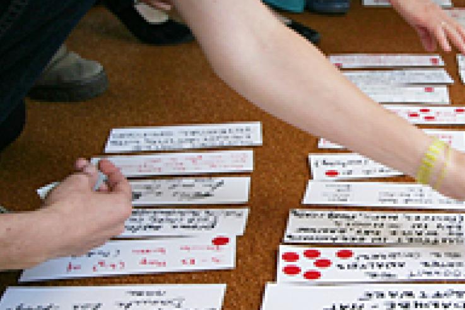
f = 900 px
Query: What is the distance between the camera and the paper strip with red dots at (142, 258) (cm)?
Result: I'd say 94.4 cm.
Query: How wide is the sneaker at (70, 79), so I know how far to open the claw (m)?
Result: Around 0.107 m across.
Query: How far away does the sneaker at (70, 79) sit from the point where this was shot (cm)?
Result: Looks like 124.4 cm.
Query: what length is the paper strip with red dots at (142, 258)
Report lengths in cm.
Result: I'd put the paper strip with red dots at (142, 258) at 22.3 cm.
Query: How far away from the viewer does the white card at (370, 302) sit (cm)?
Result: Depth: 88.8 cm.
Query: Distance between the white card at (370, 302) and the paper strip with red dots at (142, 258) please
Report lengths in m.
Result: Around 0.246 m, point to point.
